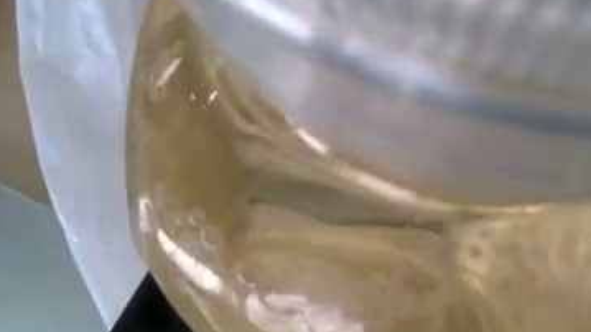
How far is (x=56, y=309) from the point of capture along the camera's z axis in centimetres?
141.7

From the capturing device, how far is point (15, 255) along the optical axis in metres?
1.49

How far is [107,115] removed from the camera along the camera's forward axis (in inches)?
11.48

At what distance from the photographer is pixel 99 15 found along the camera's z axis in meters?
0.28

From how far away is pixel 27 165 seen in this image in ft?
1.81

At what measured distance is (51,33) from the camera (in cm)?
28.6

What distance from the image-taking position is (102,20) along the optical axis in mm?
278

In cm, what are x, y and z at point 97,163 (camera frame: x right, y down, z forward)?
(-10.0, -0.1, 28.4)

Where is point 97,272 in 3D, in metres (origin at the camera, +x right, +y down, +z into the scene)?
(-0.093, 0.051, 0.261)

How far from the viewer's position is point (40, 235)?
1.45 metres

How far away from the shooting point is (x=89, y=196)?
0.904ft
